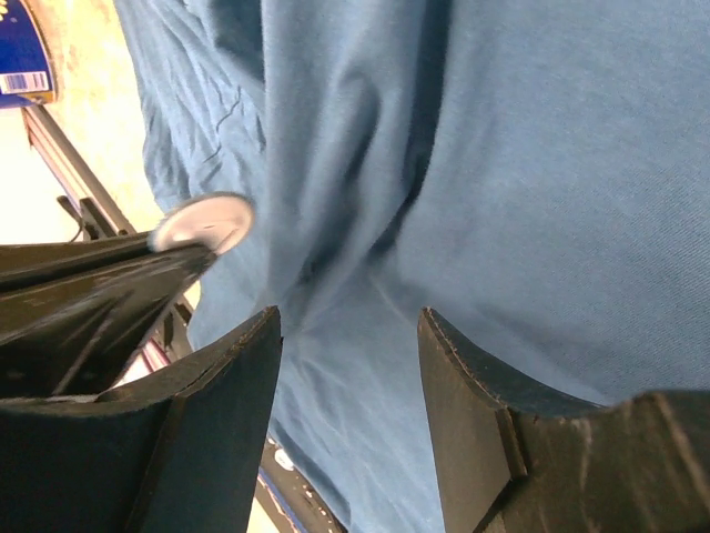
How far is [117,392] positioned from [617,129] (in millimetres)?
126

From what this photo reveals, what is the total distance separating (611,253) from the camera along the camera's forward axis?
0.119 metres

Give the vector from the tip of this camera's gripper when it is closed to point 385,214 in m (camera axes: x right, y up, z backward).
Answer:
(0.014, 0.037, -0.016)

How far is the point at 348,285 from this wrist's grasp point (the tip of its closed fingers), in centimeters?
5.6

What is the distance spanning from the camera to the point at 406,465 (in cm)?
22.4

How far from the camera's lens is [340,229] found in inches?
7.17

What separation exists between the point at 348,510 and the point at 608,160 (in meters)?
0.272

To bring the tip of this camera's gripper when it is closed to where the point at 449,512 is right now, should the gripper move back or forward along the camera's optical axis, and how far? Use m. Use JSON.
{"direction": "back", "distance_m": 0.054}

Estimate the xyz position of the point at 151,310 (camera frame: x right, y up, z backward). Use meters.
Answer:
(-0.087, -0.019, -0.179)

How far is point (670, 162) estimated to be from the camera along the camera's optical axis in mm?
102

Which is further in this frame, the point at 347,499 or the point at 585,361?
the point at 347,499

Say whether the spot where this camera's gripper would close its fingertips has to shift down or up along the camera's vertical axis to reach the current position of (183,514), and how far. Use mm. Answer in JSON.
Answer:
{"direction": "down", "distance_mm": 25}

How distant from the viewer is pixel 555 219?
12.7cm

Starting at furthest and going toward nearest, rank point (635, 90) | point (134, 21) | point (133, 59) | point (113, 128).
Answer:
point (113, 128), point (133, 59), point (134, 21), point (635, 90)

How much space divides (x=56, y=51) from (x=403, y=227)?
431mm

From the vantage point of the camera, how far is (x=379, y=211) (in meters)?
0.165

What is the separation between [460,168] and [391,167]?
0.024m

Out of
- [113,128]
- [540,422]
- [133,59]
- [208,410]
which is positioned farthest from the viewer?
[113,128]

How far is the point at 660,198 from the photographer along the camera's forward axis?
10.6 cm

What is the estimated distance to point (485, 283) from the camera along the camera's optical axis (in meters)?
0.152

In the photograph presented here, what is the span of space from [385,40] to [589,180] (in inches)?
2.73

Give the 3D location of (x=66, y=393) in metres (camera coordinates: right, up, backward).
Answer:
(-0.114, -0.049, -0.165)

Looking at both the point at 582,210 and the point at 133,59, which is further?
the point at 133,59

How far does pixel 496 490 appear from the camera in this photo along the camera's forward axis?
62 millimetres

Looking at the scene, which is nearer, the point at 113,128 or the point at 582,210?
the point at 582,210

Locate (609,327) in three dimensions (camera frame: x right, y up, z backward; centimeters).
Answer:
(7.2, -1.8, -12.6)

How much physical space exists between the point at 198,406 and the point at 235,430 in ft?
0.080
